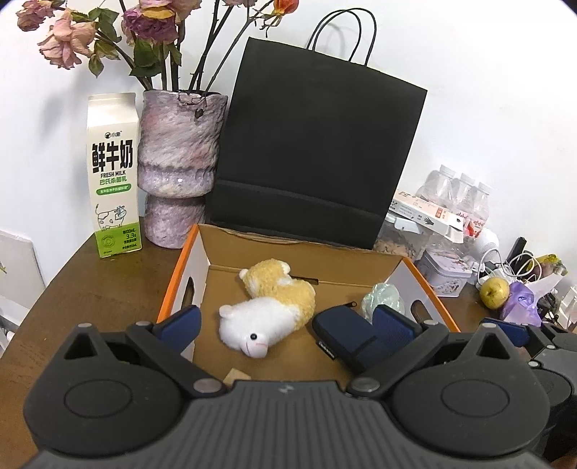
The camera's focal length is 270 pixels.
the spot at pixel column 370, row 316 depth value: 32.9 centimetres.
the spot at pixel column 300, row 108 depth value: 31.5 centimetres.
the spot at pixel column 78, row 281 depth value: 28.5 centimetres.
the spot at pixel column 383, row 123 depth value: 32.0 centimetres.
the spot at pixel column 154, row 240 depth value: 39.5 centimetres.
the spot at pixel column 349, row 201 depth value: 37.7 centimetres.
